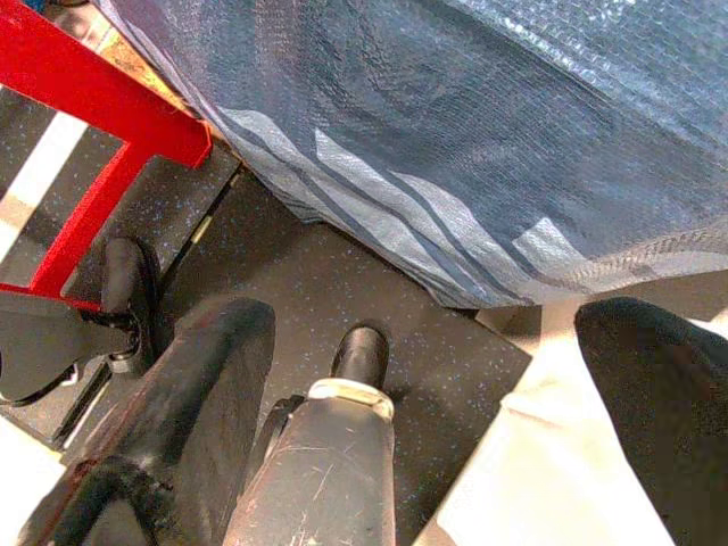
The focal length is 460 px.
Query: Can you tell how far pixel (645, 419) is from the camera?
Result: 3.2 in
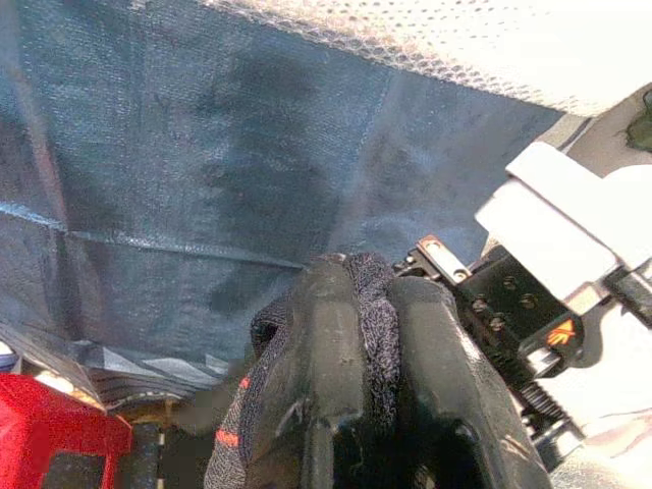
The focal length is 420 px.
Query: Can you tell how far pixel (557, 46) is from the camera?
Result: 11.1 in
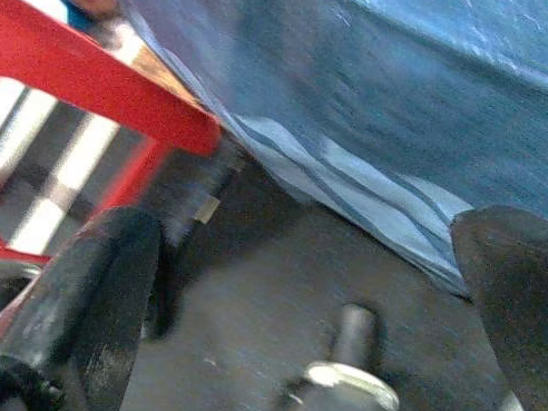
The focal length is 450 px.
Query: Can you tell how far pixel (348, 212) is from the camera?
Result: 15.7 in
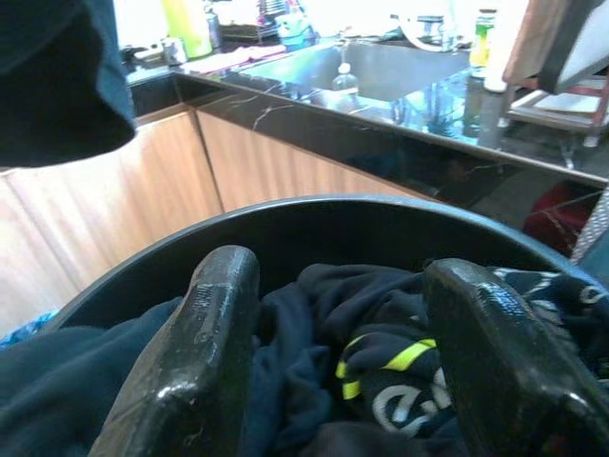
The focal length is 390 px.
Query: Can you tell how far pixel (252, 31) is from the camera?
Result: 50.7 in
